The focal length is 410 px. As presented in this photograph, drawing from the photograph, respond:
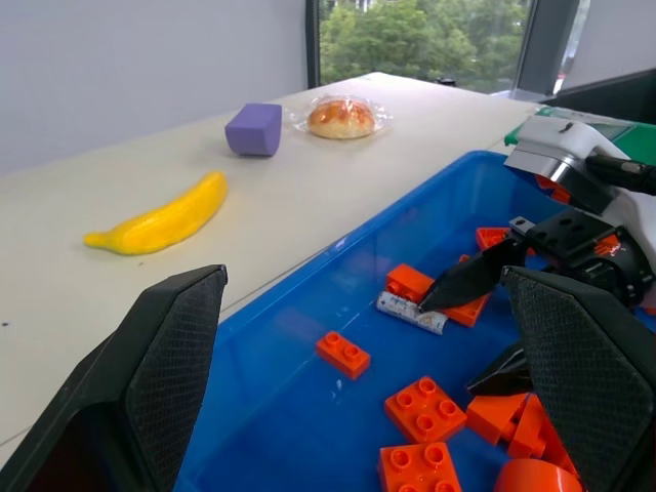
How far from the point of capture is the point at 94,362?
0.062 meters

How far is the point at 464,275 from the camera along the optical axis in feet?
0.829

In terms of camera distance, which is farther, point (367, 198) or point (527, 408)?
point (367, 198)

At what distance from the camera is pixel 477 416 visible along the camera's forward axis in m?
0.199

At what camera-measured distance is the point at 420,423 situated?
19.8cm

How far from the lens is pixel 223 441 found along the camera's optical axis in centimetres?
20.4

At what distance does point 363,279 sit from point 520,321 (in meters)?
0.174

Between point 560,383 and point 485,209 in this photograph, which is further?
point 485,209

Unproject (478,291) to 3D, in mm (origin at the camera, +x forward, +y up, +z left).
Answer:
(254, -26, -94)

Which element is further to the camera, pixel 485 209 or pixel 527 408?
pixel 485 209

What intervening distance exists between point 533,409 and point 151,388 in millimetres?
197

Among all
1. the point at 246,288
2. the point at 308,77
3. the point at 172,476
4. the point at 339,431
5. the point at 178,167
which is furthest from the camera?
the point at 308,77

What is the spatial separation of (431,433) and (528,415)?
0.164 feet

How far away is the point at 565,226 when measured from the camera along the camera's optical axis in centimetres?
21.1

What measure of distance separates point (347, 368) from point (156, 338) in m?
0.177

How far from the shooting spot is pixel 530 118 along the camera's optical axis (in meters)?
0.195

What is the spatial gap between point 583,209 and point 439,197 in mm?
142

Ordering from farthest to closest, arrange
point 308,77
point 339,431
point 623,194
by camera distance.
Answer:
point 308,77 > point 339,431 > point 623,194

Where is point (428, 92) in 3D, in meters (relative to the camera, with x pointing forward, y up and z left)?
(0.745, 0.295, -0.187)

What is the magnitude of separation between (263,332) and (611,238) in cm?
17.4

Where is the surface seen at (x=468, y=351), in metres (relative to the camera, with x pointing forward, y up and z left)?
(0.246, -0.061, -0.086)

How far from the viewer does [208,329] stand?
8.8 cm

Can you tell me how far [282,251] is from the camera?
0.339 meters
